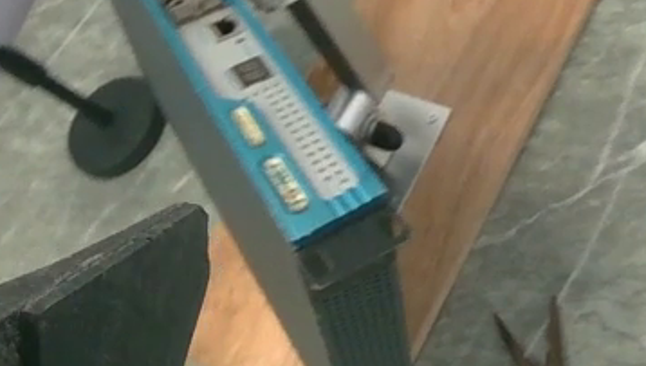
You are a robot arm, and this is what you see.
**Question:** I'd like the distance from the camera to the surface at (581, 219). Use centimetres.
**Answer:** About 55.9 centimetres.

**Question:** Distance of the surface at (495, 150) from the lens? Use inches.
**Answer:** About 23.8 inches.

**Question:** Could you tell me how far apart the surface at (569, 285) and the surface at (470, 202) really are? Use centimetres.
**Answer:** About 10.0 centimetres.

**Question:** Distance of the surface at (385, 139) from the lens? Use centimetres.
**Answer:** About 60.8 centimetres.

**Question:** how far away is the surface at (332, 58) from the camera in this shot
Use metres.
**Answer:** About 0.572 metres.

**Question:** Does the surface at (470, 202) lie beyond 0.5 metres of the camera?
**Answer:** Yes.

